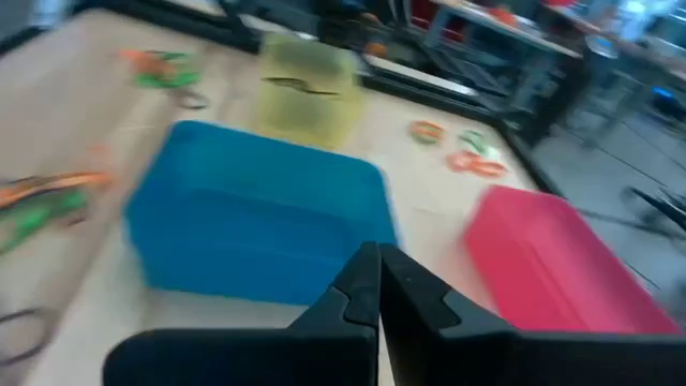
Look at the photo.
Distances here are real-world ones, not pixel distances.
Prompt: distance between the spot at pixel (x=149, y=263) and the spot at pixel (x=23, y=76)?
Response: Approx. 11.6 inches

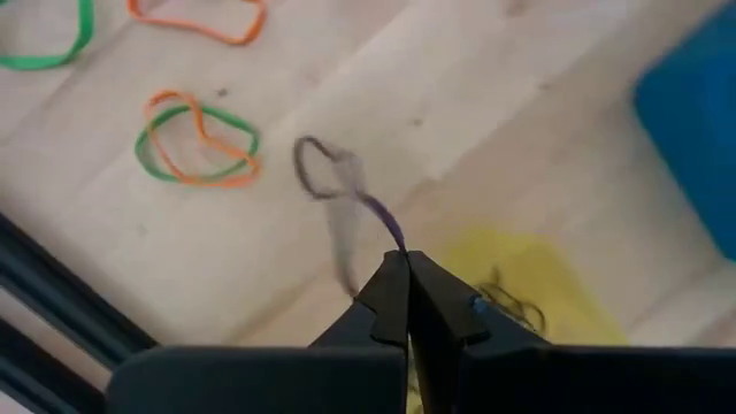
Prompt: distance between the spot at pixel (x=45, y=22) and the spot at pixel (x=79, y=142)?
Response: Approx. 2.5 inches

